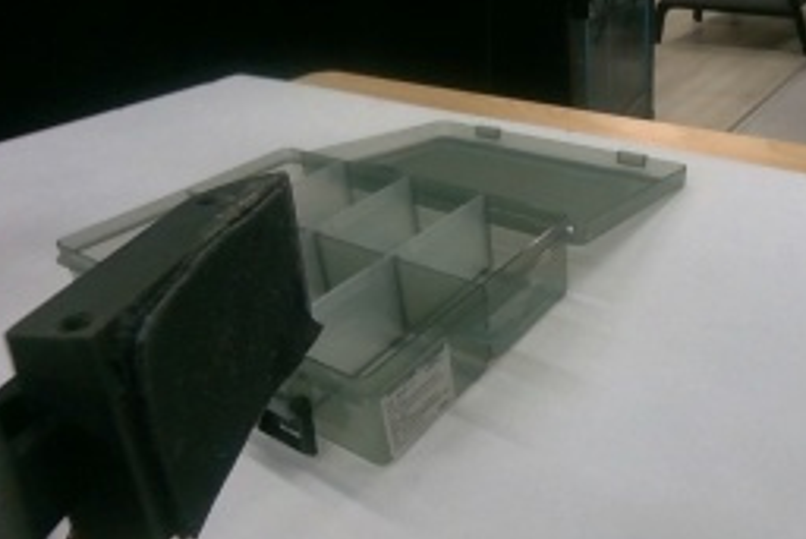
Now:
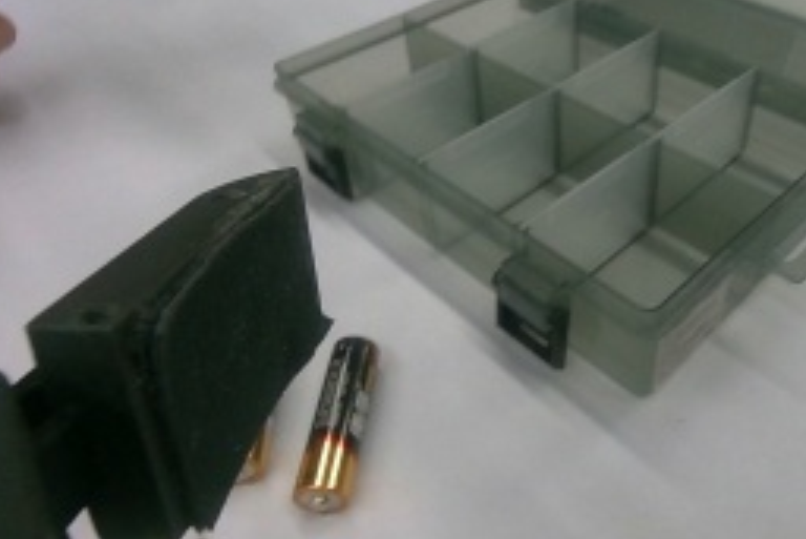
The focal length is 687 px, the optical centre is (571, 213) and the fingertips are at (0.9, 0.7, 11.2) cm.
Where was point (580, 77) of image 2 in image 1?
[338, 218]
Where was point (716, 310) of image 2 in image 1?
[445, 383]
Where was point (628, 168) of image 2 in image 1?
[368, 282]
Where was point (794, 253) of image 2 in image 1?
[525, 335]
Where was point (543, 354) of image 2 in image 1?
[296, 445]
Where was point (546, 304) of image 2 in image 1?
[287, 395]
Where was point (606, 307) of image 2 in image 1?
[338, 388]
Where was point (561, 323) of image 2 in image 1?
[304, 410]
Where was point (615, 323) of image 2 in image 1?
[352, 402]
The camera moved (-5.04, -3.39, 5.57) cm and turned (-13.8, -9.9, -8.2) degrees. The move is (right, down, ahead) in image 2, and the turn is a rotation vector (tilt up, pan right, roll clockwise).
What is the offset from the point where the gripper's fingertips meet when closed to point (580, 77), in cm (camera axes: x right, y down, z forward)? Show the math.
In image 1: (338, 218)
Lens distortion: small
Corrected for the turn = (338, 218) rotated by (13.8, 9.9, 8.2) degrees = (473, 28)
Shift in x = 473 - 580 = -107 px
Pixels from centre = 473 - 571 = -98 px
Depth = (focal length * move right - pixels from centre * move ahead) / shift = (687 * (-5.04) - (-98) * 5.57) / (-107) = (-3462.48 - (-545.86)) / (-107) = -2916.62 / (-107) = 27.3 cm
Right of the camera = (x - centre x) * depth / focal length = (580 - 571) * 27.3 / 687 = 0.4 cm
Down from the camera = (y - centre y) * depth / focal length = (77 - 213) * 27.3 / 687 = -5.4 cm
Offset = (right, down, depth) - fingertips = (0.4, -5.4, 27.3) - (0.9, 0.7, 11.2) = (-0.5, -6.1, 16.1) cm
Is that point where the fingertips would close? no
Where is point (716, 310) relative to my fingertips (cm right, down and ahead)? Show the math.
In image 1: (445, 383)
Lens distortion: small
Corrected for the turn = (445, 383) rotated by (13.8, 9.9, 8.2) degrees = (557, 202)
Shift in x = 557 - 716 = -159 px
Pixels from centre = 557 - 571 = -14 px
Depth = (focal length * move right - pixels from centre * move ahead) / shift = (687 * (-5.04) - (-14) * 5.57) / (-159) = (-3462.48 - (-77.98)) / (-159) = -3384.5 / (-159) = 21.3 cm
Right of the camera = (x - centre x) * depth / focal length = (716 - 571) * 21.3 / 687 = 4.5 cm
Down from the camera = (y - centre y) * depth / focal length = (310 - 213) * 21.3 / 687 = 3.0 cm
Offset = (right, down, depth) - fingertips = (4.5, 3.0, 21.3) - (0.9, 0.7, 11.2) = (3.6, 2.3, 10.1) cm
Is that point where the fingertips would close? no
